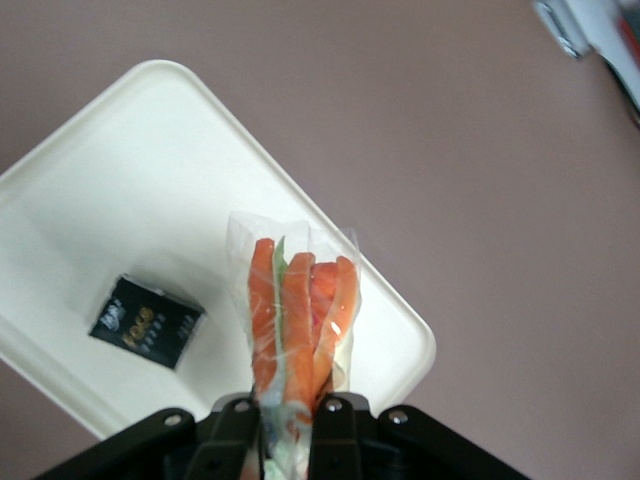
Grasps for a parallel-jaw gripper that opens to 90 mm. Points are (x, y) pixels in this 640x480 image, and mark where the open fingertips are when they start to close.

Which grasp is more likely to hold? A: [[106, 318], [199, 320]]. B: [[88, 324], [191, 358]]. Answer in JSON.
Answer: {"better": "B", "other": "too_narrow"}

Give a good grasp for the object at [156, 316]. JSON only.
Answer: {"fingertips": [[132, 359], [175, 280]]}

